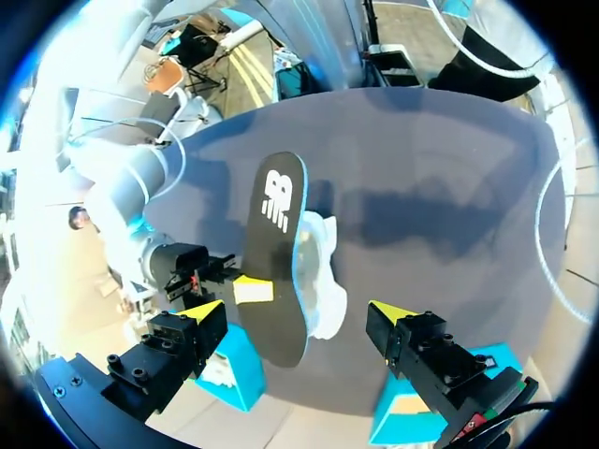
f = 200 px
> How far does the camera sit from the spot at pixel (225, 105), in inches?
56.1 inches
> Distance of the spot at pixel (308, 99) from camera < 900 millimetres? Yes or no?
Yes
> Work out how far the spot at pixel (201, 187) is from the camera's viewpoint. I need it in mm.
563 millimetres
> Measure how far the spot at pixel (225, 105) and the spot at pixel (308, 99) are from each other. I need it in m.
1.448 metres
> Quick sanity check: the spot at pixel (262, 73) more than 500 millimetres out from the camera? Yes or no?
Yes
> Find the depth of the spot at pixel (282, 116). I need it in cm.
44.0 centimetres
